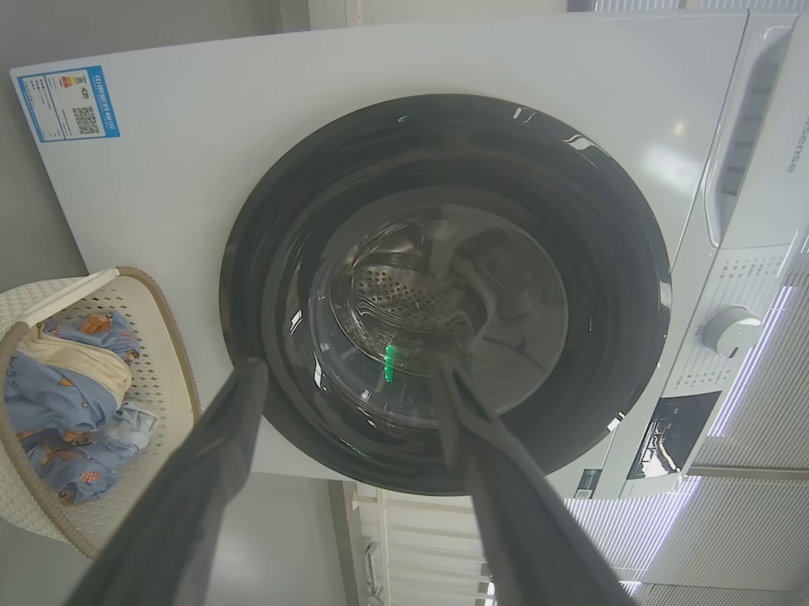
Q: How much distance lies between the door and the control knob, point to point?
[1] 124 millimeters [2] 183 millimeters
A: [2]
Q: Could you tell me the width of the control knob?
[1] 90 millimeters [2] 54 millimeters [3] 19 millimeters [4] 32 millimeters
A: [2]
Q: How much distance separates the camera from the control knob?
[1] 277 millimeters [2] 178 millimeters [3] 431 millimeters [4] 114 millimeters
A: [3]
